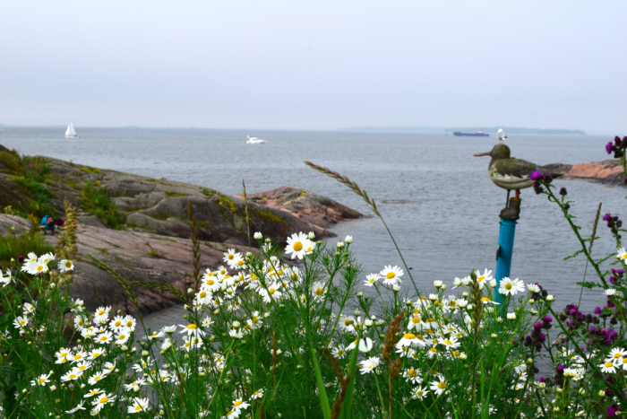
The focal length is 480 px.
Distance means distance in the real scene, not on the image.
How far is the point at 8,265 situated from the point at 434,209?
2765cm

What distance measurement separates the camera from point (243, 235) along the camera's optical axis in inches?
696

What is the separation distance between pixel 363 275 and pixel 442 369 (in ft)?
31.0

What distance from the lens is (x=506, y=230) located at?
7008 mm

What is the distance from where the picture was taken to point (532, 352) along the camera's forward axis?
3.18 m

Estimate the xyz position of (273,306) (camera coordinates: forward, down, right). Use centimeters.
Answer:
(307, 62, -25)

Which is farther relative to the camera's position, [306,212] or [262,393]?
[306,212]

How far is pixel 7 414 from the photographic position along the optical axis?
3.01m

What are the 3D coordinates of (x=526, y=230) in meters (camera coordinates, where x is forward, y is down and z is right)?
(25.03, 1.07, 11.05)

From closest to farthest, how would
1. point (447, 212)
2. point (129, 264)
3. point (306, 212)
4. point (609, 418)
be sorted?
1. point (609, 418)
2. point (129, 264)
3. point (306, 212)
4. point (447, 212)

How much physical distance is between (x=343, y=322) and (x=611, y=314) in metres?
1.98

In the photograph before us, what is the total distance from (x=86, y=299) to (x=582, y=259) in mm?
17196

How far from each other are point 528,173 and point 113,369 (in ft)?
20.4

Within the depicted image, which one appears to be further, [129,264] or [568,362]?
[129,264]

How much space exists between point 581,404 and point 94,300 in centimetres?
815

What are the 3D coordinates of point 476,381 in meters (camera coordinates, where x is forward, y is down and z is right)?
(2.58, 0.92, 0.88)

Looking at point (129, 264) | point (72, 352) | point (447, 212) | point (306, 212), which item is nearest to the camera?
point (72, 352)

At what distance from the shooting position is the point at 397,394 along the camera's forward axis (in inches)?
106

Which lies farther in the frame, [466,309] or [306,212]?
[306,212]

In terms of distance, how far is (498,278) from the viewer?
6.88 m

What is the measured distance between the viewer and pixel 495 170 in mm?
7414

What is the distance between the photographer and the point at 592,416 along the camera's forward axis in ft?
10.9

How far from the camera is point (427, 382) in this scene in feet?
9.11
